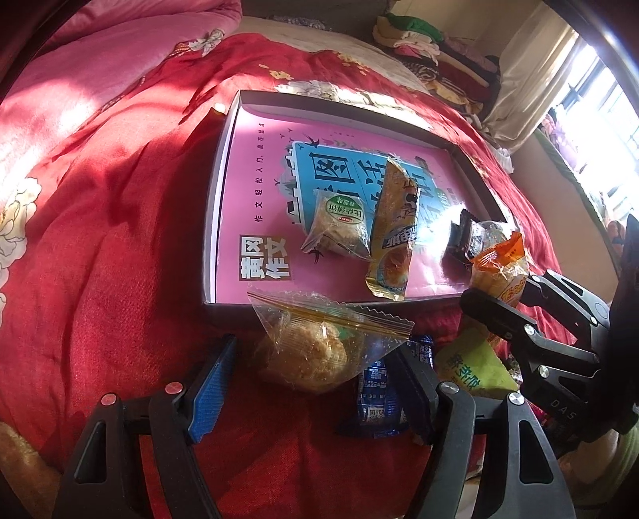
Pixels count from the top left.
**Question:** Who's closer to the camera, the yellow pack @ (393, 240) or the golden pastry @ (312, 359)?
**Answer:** The golden pastry is closer to the camera.

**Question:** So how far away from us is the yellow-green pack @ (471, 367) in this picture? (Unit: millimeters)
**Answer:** The yellow-green pack @ (471, 367) sits about 143 mm away.

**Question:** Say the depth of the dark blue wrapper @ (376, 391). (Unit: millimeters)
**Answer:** Roughly 118 mm from the viewpoint.

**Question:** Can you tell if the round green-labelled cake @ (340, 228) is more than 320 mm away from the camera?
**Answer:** nope

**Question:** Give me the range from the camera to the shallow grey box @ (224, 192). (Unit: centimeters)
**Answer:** 16.3 cm from the camera.

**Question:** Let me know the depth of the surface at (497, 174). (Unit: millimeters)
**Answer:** 384 mm from the camera.

